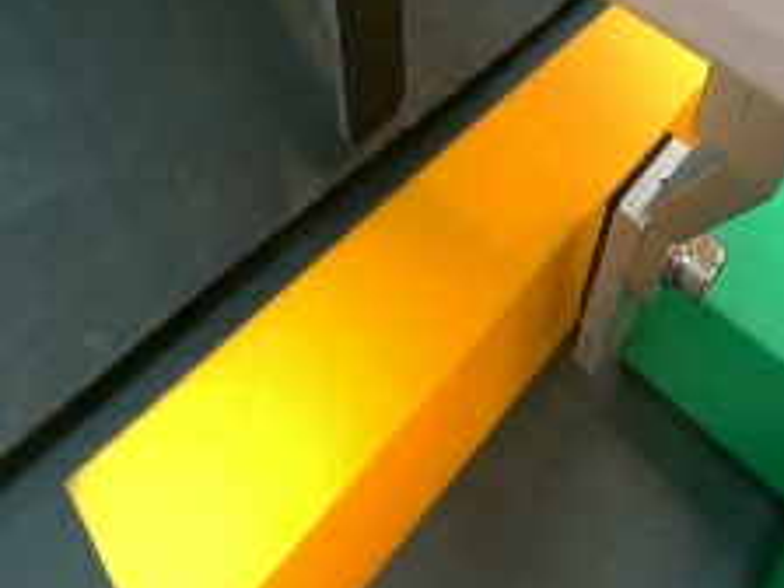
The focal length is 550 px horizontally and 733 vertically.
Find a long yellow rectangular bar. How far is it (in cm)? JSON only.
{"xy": [236, 523], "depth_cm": 9.4}
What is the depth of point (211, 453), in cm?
10.0
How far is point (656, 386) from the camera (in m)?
0.148
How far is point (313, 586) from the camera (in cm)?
10.3
